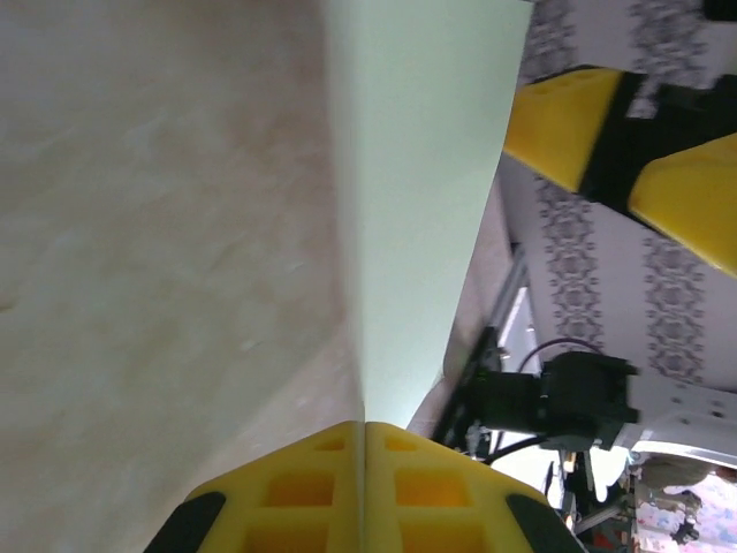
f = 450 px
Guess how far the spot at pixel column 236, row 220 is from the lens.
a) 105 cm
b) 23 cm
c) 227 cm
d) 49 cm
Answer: b
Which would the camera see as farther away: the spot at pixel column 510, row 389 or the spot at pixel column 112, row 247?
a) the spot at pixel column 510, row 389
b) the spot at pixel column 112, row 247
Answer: a
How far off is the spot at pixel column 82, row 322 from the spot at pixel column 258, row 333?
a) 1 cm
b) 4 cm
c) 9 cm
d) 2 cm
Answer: c
